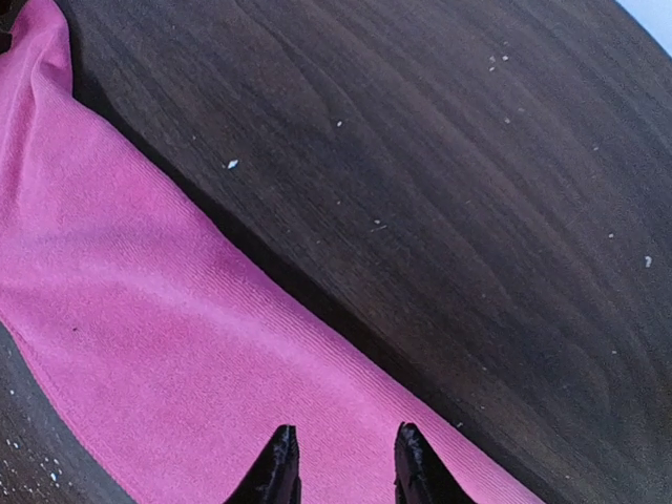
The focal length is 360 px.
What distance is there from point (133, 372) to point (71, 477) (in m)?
0.10

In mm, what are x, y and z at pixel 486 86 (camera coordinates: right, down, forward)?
(74, -83, 158)

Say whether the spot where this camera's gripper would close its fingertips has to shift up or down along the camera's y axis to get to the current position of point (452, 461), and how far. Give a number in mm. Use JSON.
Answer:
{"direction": "down", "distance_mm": 40}

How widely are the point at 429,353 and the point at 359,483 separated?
0.228ft

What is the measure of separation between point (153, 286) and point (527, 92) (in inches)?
8.31

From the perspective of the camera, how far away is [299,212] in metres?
0.15

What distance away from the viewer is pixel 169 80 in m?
0.17

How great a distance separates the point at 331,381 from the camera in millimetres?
144

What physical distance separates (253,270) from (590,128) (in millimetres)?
190

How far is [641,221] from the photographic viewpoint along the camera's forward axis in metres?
0.15

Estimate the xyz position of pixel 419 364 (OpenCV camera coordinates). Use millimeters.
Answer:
(34, 50, 146)

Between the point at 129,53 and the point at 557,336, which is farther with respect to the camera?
the point at 129,53

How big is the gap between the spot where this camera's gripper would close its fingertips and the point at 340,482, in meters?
0.07

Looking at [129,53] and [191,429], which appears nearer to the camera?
[191,429]

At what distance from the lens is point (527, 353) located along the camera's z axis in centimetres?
14.4

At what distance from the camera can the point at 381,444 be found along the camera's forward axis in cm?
14.1

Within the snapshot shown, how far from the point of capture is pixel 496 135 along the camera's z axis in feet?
0.51

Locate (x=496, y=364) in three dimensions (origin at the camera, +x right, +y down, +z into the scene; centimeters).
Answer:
(7.0, 5.2, 14.4)

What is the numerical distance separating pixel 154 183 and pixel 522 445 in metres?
0.22

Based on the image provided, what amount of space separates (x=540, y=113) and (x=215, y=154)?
165mm

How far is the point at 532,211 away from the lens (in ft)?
0.49

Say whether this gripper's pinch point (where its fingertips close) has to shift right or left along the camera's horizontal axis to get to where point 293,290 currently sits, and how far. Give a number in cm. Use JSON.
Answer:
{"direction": "left", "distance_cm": 2.2}

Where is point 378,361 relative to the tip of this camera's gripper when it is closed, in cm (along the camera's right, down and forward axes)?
(1.4, -0.7, 5.4)

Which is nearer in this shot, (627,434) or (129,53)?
(627,434)

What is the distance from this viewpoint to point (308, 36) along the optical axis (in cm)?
16.5
